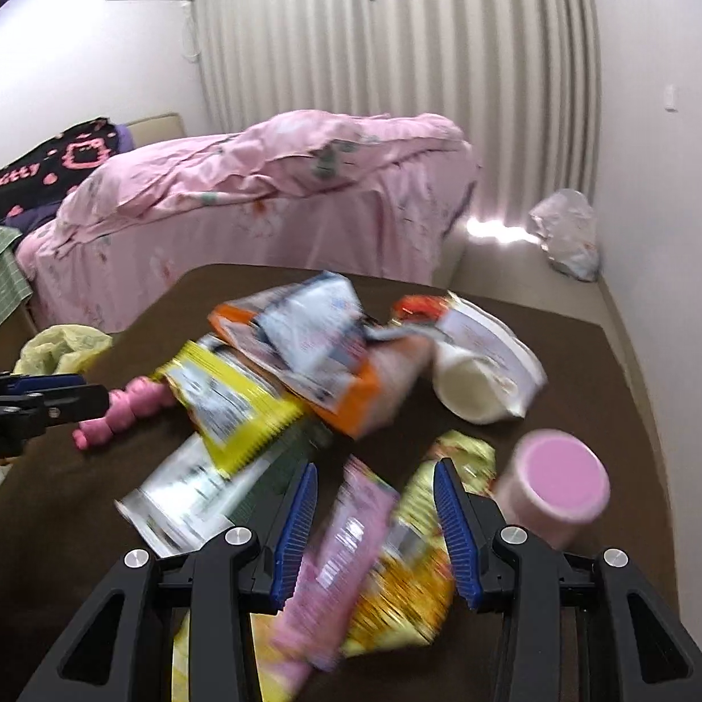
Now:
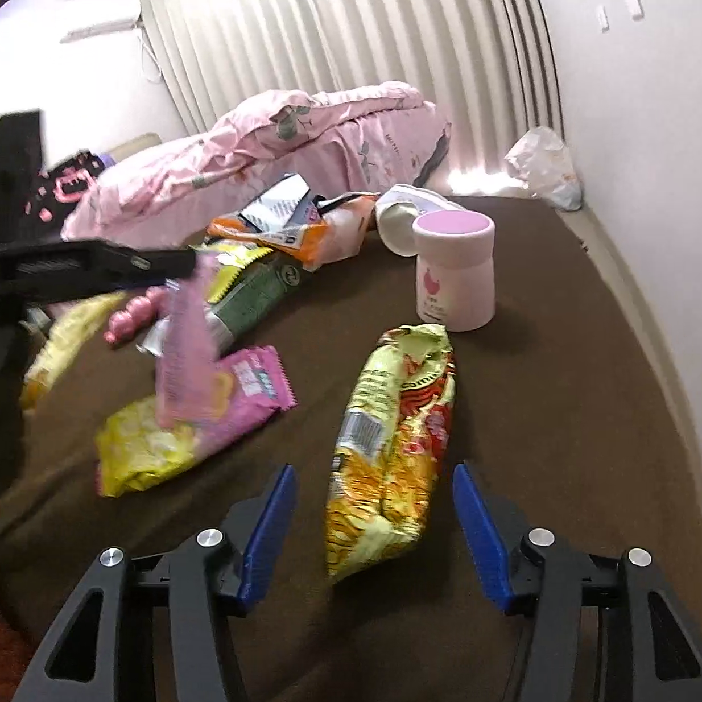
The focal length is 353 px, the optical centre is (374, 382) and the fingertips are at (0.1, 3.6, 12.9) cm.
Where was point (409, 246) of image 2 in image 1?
[475, 412]
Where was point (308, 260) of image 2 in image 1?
[348, 434]
